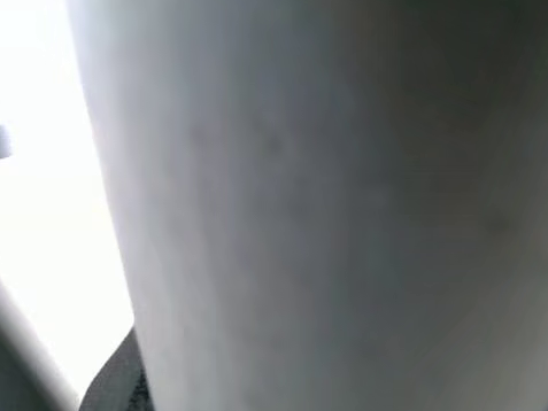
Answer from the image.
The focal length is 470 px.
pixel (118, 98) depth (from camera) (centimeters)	5
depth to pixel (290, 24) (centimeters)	4
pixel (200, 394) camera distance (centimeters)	6
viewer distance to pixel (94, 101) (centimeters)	5
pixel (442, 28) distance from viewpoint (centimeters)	4
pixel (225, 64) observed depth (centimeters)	4
